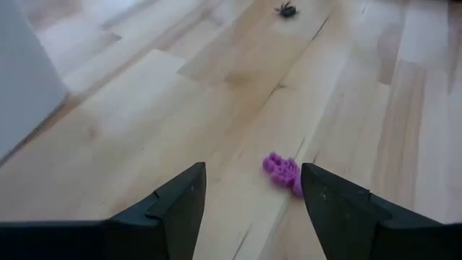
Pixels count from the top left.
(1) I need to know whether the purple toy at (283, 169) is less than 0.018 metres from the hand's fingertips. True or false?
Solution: False.
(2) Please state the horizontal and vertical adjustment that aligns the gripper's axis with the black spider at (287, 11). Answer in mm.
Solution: 56 millimetres right, 97 millimetres up.
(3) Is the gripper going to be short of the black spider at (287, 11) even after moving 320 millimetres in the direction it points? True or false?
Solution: False.
